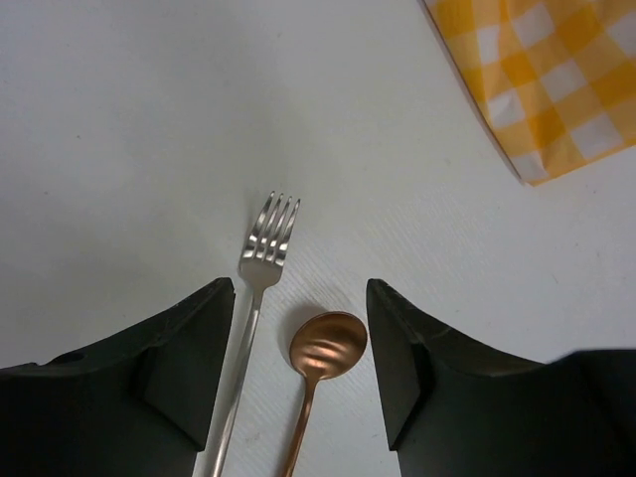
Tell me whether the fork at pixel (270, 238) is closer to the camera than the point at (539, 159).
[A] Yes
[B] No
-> A
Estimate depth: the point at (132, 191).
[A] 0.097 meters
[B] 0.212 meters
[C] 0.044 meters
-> B
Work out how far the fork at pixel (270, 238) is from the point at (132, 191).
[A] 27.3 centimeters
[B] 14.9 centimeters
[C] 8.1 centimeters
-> C
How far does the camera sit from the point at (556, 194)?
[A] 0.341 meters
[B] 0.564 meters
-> A
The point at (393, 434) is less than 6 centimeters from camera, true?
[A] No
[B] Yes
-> A
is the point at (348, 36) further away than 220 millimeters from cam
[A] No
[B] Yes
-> B
